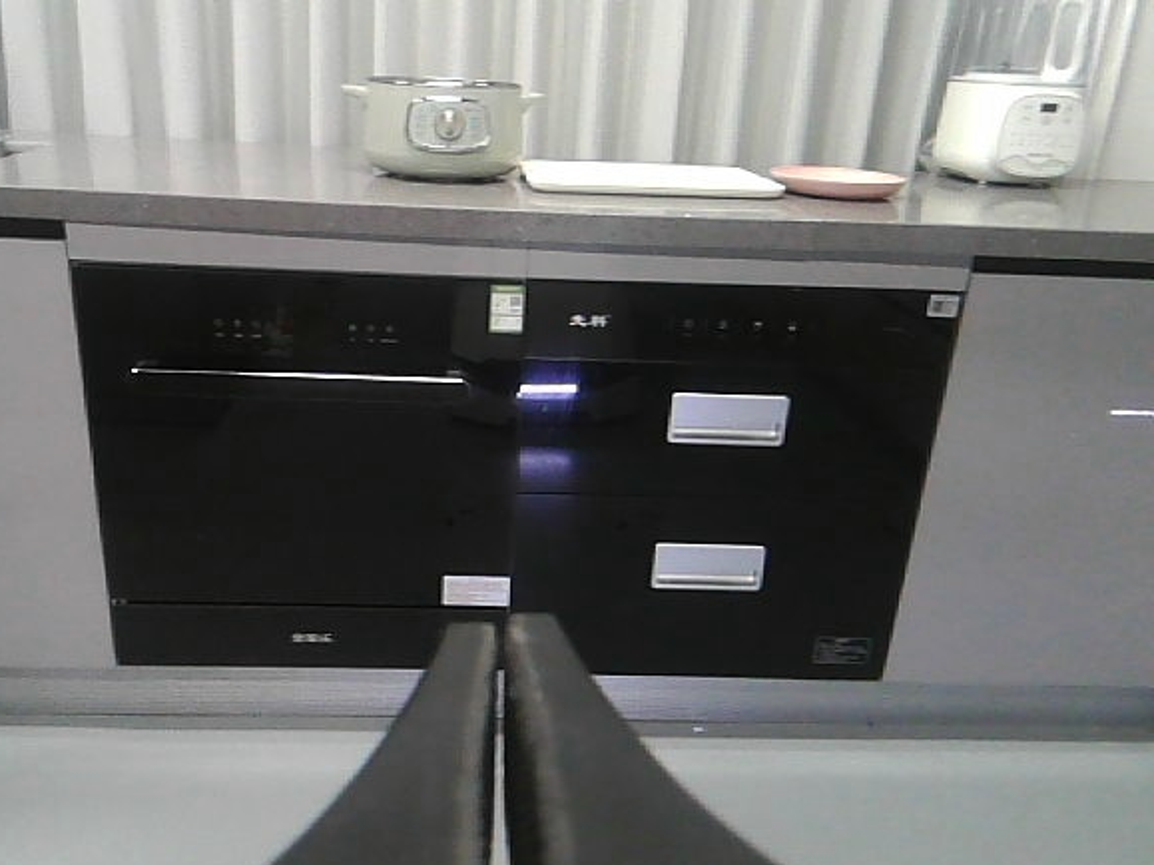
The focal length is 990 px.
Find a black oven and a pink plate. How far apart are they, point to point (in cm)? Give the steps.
Black oven: at (349, 463), depth ≈ 136.8 cm
Pink plate: at (816, 180), depth ≈ 143.8 cm
Gap in the image plane ≈ 77.9 cm
Depth gap = 143.8 − 136.8 = 7.0 cm
Distance = √(gap in the image plane² + depth gap²) = √(77.9² + 7.0²) = 78.2 cm
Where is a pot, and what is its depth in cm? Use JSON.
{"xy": [433, 128], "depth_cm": 144.5}
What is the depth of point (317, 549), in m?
1.426
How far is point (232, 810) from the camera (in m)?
1.404
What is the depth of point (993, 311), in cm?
131.7
